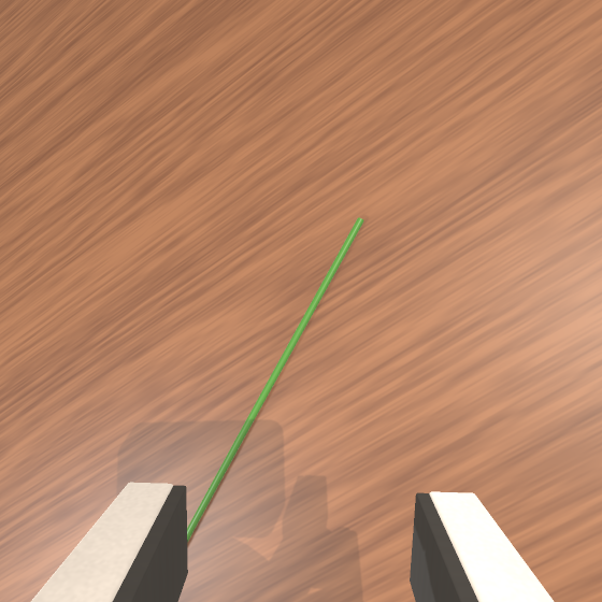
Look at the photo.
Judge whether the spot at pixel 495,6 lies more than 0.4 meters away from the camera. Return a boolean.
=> False
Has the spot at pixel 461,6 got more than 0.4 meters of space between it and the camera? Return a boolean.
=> False
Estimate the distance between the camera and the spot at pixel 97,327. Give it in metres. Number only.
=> 0.23
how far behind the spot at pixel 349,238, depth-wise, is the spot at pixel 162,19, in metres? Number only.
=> 0.06
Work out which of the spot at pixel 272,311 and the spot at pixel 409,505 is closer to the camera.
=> spot at pixel 409,505
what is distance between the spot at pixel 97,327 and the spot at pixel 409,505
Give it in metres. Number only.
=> 0.17
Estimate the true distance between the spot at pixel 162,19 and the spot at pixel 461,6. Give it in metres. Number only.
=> 0.16
